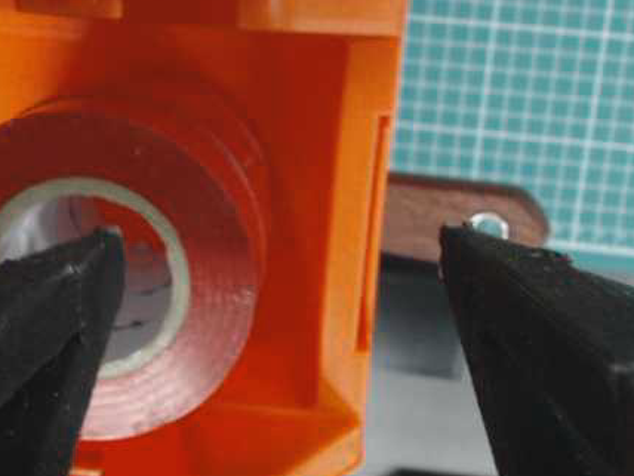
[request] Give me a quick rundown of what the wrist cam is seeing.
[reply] A roll of red tape sits in an orange plastic bin on the left, with dark gripper fingers coming in from both sides. To the right of the bin there's a brown wood-look handle with a metal-ringed hole, and a teal mat with a white grid behind it.
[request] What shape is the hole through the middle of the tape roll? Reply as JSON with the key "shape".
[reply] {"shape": "round"}
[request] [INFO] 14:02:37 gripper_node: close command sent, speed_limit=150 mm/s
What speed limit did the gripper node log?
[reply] It logged a speed limit of 150 mm/s.
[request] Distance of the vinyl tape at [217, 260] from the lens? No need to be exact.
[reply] The depth is 6 inches.
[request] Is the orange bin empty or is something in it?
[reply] It's not empty, there's a roll of tape in it.
